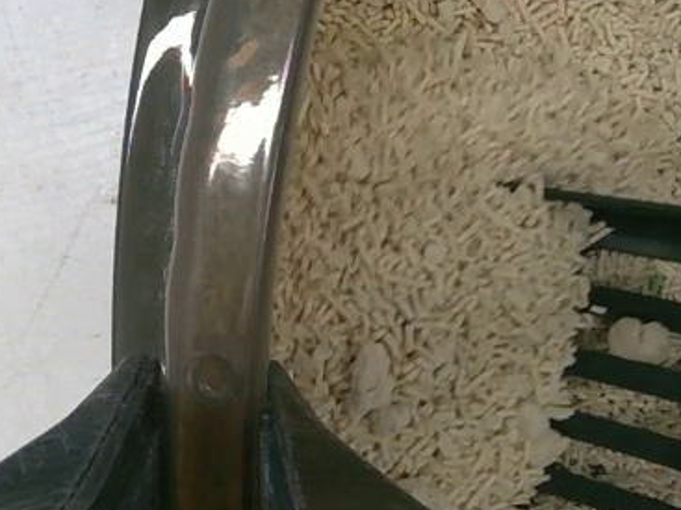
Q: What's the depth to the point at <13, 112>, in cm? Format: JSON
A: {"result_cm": 25.9}
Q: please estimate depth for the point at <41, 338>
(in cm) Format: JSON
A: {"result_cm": 26.9}
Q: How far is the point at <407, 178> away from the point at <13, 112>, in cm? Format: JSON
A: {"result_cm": 13.4}
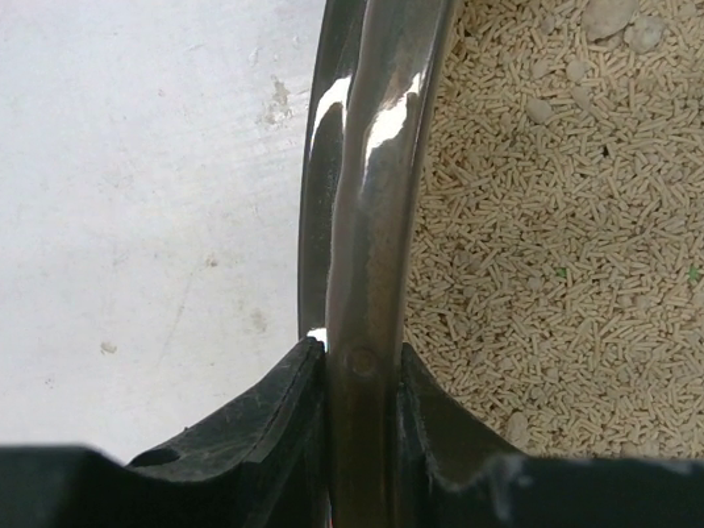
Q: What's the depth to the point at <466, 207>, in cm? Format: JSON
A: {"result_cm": 20.8}
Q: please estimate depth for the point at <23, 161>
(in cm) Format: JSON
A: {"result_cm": 25.8}
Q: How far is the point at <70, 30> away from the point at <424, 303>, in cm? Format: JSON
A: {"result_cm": 18.1}
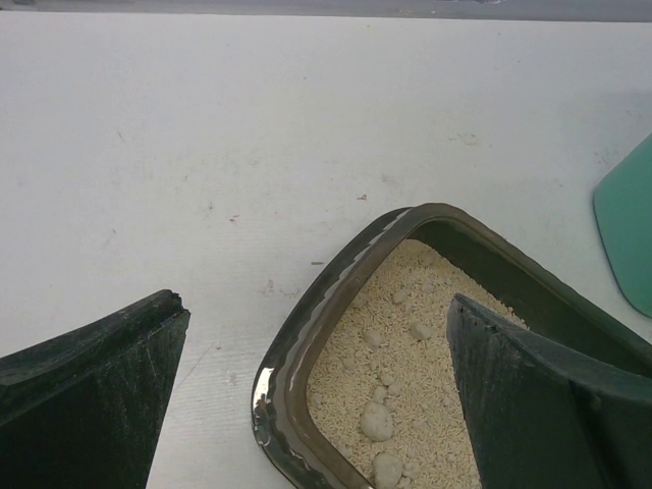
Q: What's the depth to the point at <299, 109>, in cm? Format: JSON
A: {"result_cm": 52.0}
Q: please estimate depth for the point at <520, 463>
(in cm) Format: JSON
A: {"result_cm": 8.9}
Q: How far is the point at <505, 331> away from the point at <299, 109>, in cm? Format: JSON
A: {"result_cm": 46.0}
